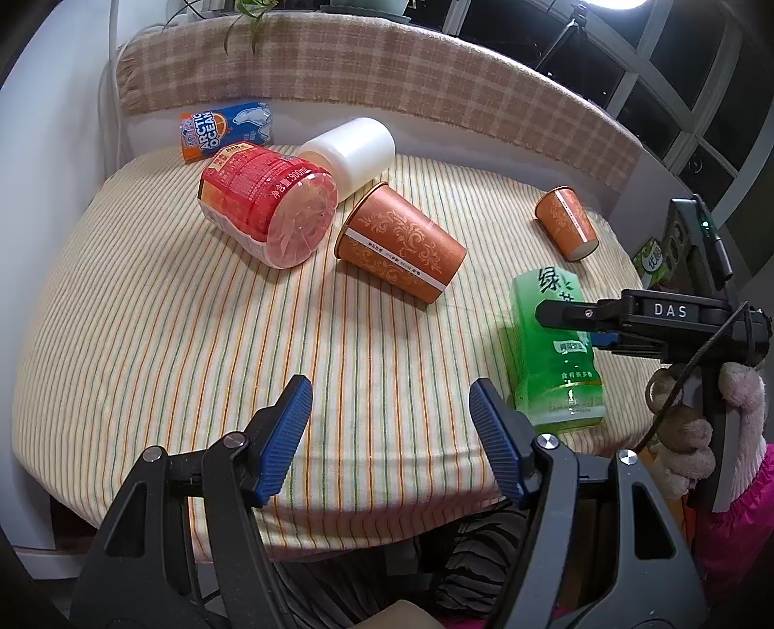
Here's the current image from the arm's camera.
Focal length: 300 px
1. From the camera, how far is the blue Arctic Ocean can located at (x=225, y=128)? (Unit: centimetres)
About 27.6 cm.
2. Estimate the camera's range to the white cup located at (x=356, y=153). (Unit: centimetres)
About 24.9 cm.
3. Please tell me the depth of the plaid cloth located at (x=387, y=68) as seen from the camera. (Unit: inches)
About 11.6 in.
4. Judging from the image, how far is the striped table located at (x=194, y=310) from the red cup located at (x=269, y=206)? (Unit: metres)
About 0.097 m.
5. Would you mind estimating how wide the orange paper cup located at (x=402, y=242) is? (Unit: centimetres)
About 5.7 cm.
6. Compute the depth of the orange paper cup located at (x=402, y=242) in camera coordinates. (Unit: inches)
About 7.9 in.
